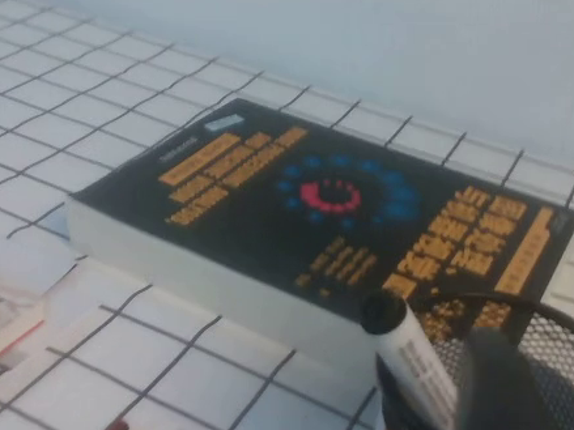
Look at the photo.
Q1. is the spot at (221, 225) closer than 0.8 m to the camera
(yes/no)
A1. yes

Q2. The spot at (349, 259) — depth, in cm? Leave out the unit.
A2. 43.7

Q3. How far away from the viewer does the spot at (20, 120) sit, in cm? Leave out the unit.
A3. 62.1

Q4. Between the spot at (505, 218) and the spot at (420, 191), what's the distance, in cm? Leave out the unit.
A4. 5.6

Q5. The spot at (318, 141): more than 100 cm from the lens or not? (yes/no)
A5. no

